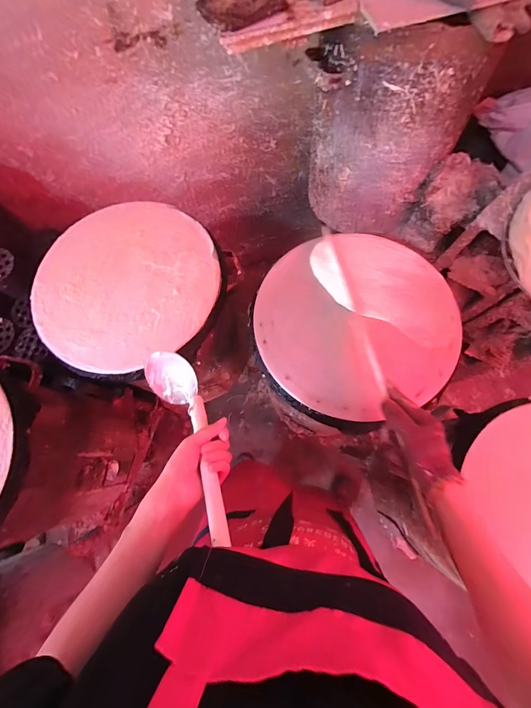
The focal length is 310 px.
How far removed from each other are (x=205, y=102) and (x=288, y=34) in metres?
0.414

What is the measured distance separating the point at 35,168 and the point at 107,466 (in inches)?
33.95

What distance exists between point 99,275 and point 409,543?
919 millimetres

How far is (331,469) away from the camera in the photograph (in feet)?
4.065

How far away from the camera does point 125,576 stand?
0.327 metres

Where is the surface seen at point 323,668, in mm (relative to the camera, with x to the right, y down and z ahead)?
(34, 187, 184)

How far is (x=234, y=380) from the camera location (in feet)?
3.226

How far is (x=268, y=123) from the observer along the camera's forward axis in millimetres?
951

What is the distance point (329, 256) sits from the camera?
0.576 meters

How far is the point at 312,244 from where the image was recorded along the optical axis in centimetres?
63.4

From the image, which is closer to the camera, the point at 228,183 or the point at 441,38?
the point at 441,38

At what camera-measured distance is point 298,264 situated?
615 millimetres

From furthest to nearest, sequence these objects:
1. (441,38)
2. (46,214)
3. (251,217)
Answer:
(251,217) → (46,214) → (441,38)

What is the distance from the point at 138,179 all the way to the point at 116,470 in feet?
2.951

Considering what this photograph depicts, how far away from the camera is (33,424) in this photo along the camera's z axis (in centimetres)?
57.2

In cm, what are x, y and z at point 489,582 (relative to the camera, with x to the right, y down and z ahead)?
(24.9, 25.4, 34.3)

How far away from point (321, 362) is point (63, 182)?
973 millimetres

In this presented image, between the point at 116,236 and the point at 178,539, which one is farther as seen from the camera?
the point at 116,236

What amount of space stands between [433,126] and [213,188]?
715 millimetres

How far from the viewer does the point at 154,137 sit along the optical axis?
0.899 metres

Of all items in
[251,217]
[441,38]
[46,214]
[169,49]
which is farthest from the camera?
[251,217]

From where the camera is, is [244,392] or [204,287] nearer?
[204,287]

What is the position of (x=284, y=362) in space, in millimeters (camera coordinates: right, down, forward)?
(34, 16, 551)
